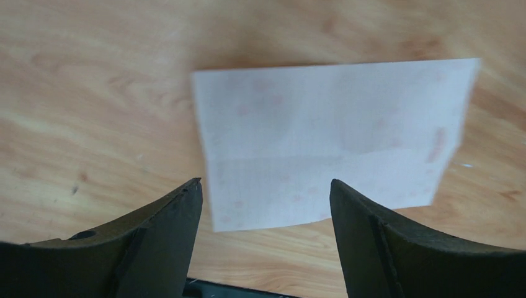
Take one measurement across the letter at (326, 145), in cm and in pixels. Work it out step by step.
Actual span ≈ 21.9 cm
Edges: (203, 151), (462, 140)
Apparent span = √((462 - 203)² + (151 - 140)²) = 259 px
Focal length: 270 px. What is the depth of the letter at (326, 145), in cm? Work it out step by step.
Distance from the camera = focal length · actual span / apparent span = 270 · 21.9 / 259 = 22.8 cm
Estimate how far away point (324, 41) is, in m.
0.179
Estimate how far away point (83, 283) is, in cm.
5.6
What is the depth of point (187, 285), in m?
0.271
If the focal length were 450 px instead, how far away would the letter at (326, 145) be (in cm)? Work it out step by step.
Distance from the camera = focal length · actual span / apparent span = 450 · 21.9 / 259 = 38.1 cm
